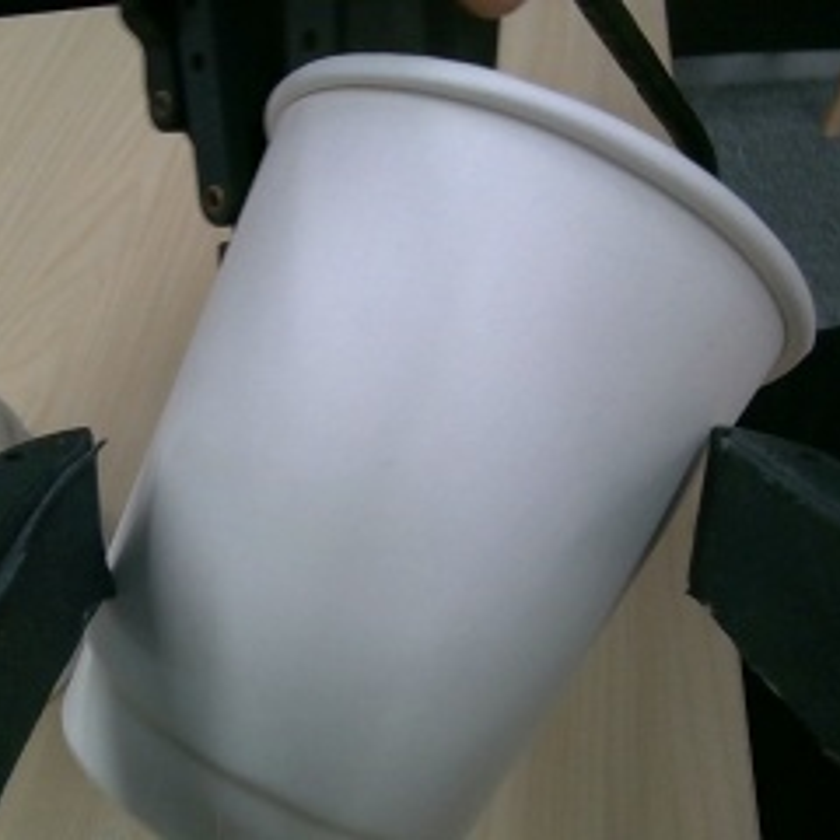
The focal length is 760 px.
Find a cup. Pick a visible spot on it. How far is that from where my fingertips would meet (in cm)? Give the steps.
Where the fingertips would meet: pixel (387, 470), depth ≈ 11.4 cm
Cup: pixel (421, 400), depth ≈ 9.4 cm
Ahead = object depth − fingertip depth = 9.4 − 11.4 = -2.0 cm
Right of the fingertips ≈ 0.3 cm
Down from the fingertips ≈ -1.0 cm
Total distance = √(ahead² + right² + down²) = √((-2.0)² + 0.3² + (-1.0)²) = 2.3 cm
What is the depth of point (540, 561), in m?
0.098
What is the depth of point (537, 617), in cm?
10.1
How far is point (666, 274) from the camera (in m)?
0.092
